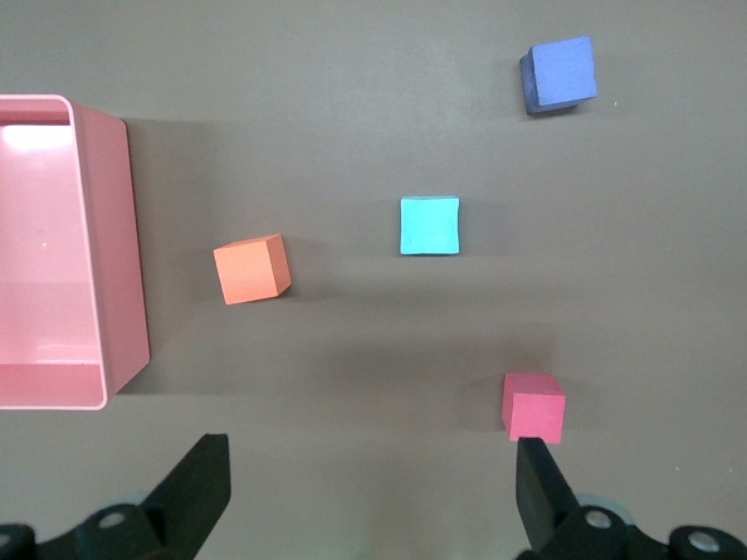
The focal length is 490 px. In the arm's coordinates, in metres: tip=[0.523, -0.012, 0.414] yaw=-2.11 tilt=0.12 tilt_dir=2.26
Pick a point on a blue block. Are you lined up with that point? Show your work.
Blue block: pixel (557, 69)
Spot straight below the gripper: (410, 254)
Offset right in the picture ≈ 0.149 m
Offset up in the picture ≈ 0.183 m
Picture right, in the arm's axes = (cos(yaw), sin(yaw)) = (cos(-2.11), sin(-2.11)) = (-0.513, -0.858)
Picture up, in the arm's axes = (-sin(yaw), cos(yaw)) = (0.858, -0.513)
Move = offset right × picture right + offset up × picture up = 0.149 × (-0.513, -0.858) + 0.183 × (0.858, -0.513) = (0.081, -0.222) m
New position = tip + move = (0.523, -0.012) + (0.081, -0.222) = (0.604, -0.234) m
Distance to move = √(0.081² + (-0.222)²) = 0.236 m
Lined up (within 0.02 m)? 0.236 ≥ 0.02, so no
